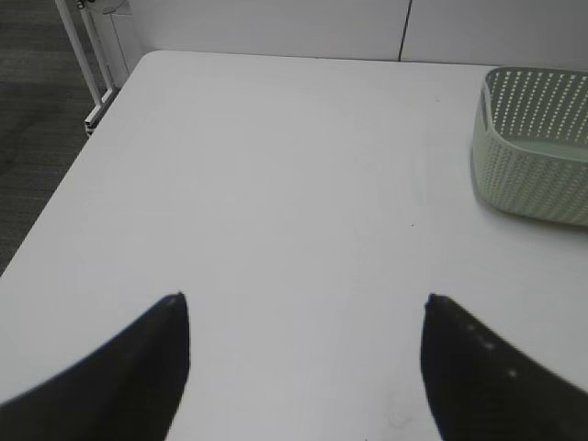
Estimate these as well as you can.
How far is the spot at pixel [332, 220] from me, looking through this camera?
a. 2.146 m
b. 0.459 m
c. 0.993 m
b.
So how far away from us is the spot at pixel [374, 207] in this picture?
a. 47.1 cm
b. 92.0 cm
a.
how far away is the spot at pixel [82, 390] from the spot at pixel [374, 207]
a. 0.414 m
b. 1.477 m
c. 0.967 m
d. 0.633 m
a.
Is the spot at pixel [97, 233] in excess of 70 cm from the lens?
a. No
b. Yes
a.
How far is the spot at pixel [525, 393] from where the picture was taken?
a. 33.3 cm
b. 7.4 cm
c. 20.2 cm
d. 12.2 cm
b.
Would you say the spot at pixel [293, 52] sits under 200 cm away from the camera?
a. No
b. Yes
b.
